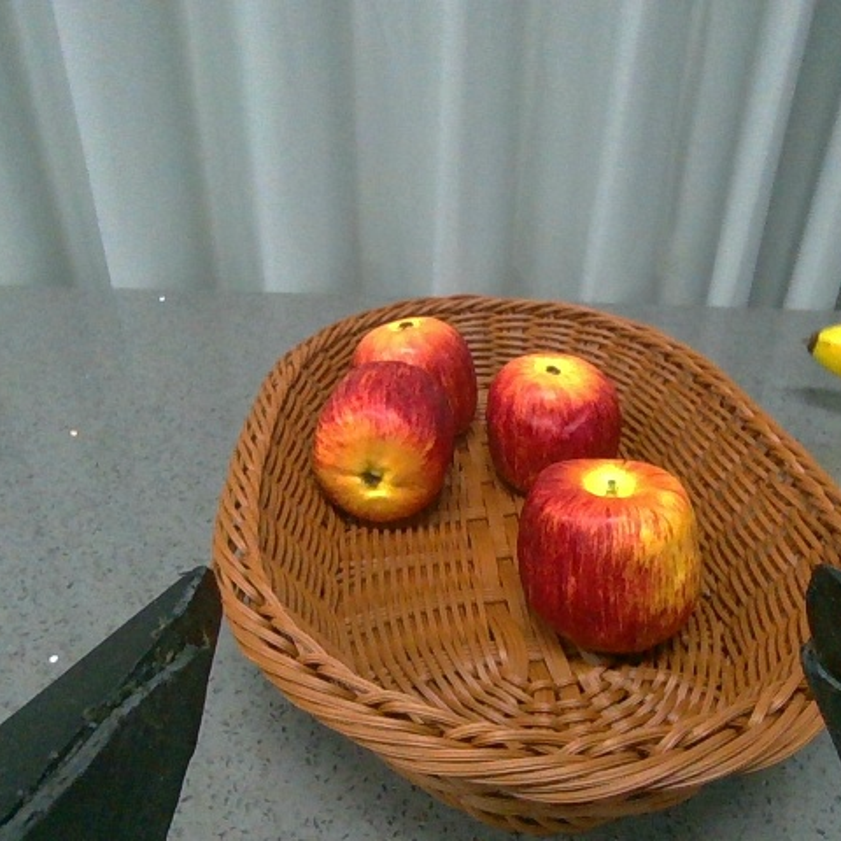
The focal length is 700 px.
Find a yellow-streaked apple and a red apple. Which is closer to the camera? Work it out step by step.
Yellow-streaked apple: pixel (382, 447), depth ≈ 30.7 cm
Red apple: pixel (608, 556), depth ≈ 23.5 cm
Comparison: 23.5 < 30.7
Answer: red apple
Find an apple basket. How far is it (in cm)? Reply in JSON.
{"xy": [398, 631], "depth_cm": 27.7}
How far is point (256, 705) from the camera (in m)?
0.26
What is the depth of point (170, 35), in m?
0.60
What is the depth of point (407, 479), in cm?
31.5
